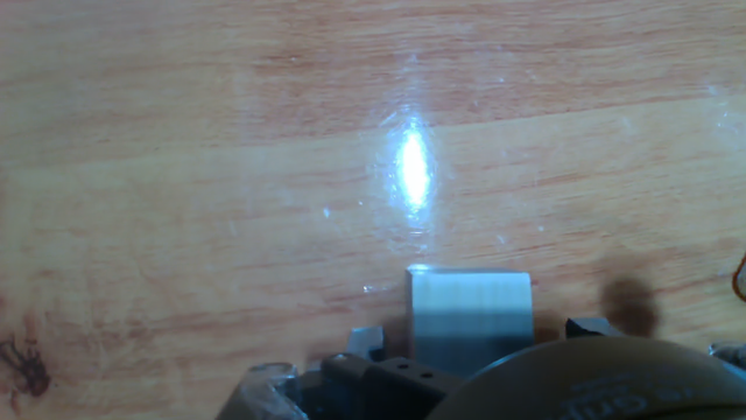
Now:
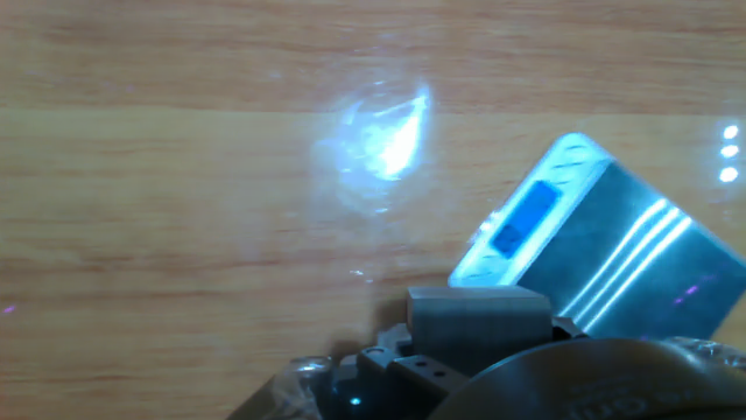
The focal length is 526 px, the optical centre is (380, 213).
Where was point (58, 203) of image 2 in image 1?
[285, 244]
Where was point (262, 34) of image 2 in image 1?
[482, 39]
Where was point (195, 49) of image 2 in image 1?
[412, 64]
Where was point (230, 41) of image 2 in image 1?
[448, 51]
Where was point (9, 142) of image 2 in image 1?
[225, 185]
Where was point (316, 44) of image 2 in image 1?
[542, 43]
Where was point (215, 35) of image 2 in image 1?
[431, 47]
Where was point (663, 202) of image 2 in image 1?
out of view
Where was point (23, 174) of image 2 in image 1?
[244, 217]
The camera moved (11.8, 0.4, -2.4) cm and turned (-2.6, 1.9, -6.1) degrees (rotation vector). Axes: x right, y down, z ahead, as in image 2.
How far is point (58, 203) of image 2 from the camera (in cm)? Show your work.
Same point in image 1: (285, 244)
Lens distortion: small
Corrected for the turn = (285, 244) rotated by (2.6, -1.9, 6.1) degrees = (266, 209)
Shift in x = 266 - 58 = 208 px
Pixels from centre = 266 - 380 = -114 px
Depth = (focal length * move right - pixels from centre * move ahead) / shift = (526 * 11.8 - (-114) * (-2.4)) / 208 = (6206.8 - 273.6) / 208 = 5933.2 / 208 = 28.5 cm
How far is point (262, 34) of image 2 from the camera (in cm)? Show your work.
Same point in image 1: (482, 39)
Lens distortion: small
Corrected for the turn = (482, 39) rotated by (2.6, -1.9, 6.1) degrees = (485, 24)
Shift in x = 485 - 262 = 223 px
Pixels from centre = 485 - 380 = 105 px
Depth = (focal length * move right - pixels from centre * move ahead) / shift = (526 * 11.8 - 105 * (-2.4)) / 223 = (6206.8 - (-252)) / 223 = 6458.8 / 223 = 29.0 cm
